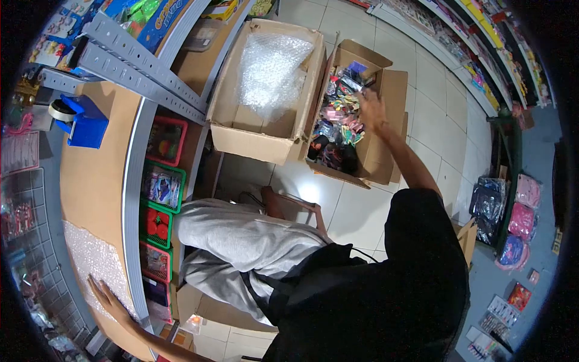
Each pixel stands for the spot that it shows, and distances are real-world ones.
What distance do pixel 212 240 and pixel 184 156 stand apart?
0.826 feet

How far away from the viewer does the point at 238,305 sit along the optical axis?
480mm

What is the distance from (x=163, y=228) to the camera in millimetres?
507

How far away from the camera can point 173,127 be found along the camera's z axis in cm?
44.0

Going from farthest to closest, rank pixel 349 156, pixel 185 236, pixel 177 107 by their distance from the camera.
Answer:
pixel 349 156
pixel 185 236
pixel 177 107

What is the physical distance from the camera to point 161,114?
43.3 centimetres

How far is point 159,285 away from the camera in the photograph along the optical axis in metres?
0.505

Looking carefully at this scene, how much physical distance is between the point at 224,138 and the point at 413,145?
1.198m

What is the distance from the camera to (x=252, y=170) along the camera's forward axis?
928 mm

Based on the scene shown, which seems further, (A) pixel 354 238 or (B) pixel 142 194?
(A) pixel 354 238

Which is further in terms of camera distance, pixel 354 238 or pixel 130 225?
pixel 354 238

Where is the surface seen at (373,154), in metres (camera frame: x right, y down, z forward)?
(0.264, -0.087, 0.501)

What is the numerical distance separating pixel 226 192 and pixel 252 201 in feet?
0.477

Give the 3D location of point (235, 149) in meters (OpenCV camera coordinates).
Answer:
(-0.123, -0.090, 0.464)

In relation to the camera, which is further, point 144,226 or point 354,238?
point 354,238

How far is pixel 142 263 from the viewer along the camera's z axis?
1.605ft

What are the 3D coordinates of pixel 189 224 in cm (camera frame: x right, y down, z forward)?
(-25.0, 10.7, 44.0)

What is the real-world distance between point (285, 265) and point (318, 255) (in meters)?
0.085

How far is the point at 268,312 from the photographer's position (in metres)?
0.411

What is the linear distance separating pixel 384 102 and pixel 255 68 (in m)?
0.402

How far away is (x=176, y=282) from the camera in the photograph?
548 millimetres

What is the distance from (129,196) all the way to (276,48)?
0.515 meters

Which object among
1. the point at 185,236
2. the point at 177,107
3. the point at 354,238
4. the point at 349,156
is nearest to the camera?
the point at 177,107
